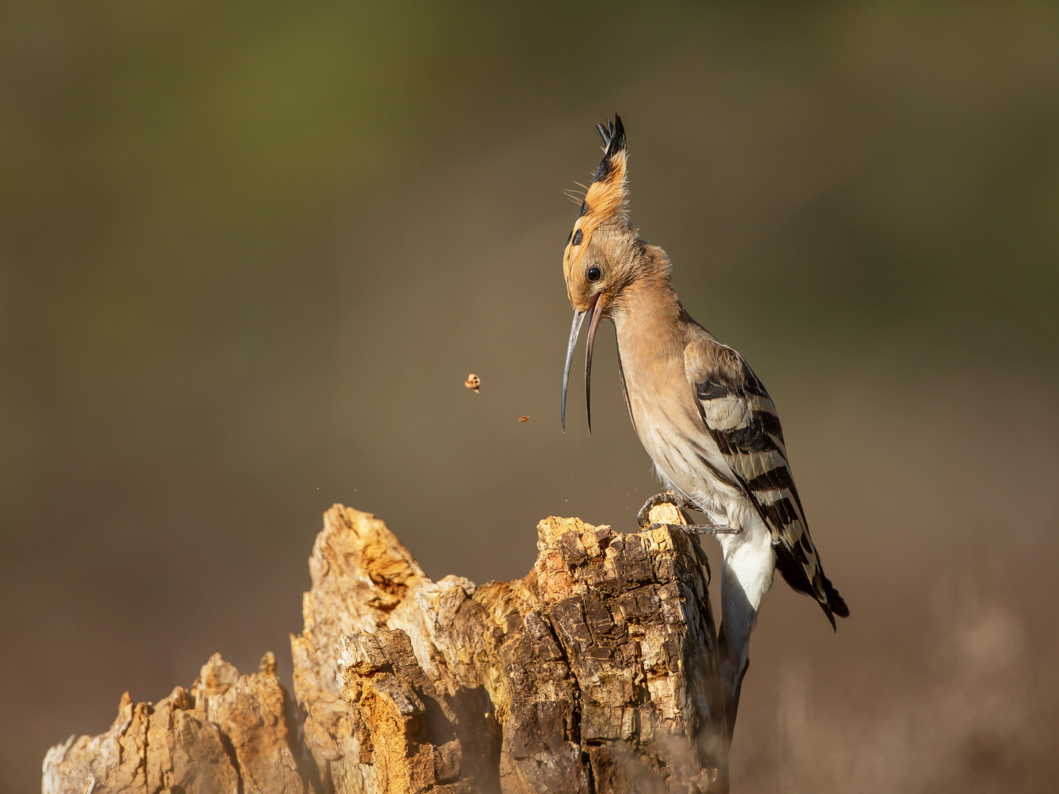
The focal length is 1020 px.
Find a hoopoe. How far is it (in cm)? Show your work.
Pixel: (692, 411)
Edges: (601, 126), (835, 624)
Span in the image = √((835 − 601)² + (624 − 126)²) = 550 px
Real span ≈ 23.3 cm
Depth = focal length × real span / span in the image = 1020 × 23.3 / 550 = 43.2 cm
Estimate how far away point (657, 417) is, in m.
0.432
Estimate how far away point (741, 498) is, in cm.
43.0
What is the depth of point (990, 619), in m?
0.355
